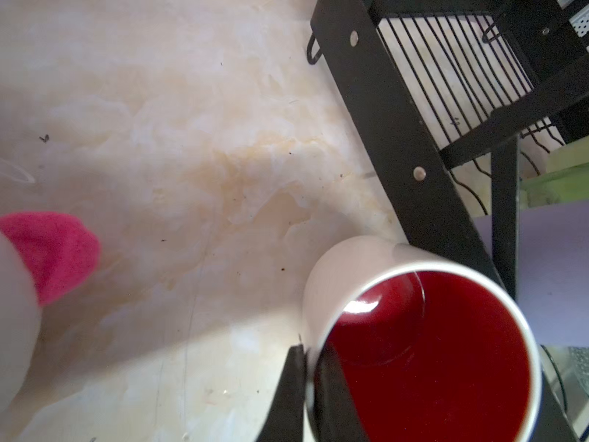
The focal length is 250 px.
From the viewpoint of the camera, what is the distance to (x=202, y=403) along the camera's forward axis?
0.461ft

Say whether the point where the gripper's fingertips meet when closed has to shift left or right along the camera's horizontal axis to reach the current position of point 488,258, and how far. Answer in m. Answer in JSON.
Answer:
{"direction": "right", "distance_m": 0.097}

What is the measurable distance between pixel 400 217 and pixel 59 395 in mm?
209

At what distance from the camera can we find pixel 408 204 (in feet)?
0.53

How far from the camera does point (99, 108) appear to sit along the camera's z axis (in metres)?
0.16

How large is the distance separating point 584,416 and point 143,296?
0.38 metres

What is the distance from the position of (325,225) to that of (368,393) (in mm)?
101

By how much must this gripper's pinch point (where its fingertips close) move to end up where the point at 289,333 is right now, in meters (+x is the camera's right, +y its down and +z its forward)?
(-0.009, 0.018, 0.066)

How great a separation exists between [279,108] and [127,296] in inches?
6.18

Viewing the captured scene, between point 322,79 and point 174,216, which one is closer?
point 174,216

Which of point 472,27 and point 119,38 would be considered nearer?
point 119,38

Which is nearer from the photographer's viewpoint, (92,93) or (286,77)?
(92,93)

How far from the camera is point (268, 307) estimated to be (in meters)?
0.16

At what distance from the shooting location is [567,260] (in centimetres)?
11.4

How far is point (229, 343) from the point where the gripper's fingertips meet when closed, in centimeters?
7.3

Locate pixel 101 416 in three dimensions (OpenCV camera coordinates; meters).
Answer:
(-0.094, 0.089, 0.128)

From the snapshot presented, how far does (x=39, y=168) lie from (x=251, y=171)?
0.379ft

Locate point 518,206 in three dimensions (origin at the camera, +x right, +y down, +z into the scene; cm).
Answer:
(10.9, -0.7, 11.3)

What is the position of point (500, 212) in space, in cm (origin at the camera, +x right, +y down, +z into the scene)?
(10.6, -0.4, 12.0)

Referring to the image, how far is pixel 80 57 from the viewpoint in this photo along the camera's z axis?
166 millimetres

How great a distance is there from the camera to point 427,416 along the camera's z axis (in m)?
0.11

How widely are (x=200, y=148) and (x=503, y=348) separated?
196 mm

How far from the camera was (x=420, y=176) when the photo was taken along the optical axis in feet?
0.48

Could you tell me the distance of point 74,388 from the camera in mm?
128

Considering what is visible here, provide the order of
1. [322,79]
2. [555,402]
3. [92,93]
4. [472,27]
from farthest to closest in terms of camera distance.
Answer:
[472,27] → [322,79] → [92,93] → [555,402]

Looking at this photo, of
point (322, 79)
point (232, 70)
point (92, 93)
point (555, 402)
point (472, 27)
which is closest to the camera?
point (555, 402)

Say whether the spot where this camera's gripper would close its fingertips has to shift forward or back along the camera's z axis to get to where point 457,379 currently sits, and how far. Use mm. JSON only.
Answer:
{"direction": "forward", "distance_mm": 23}
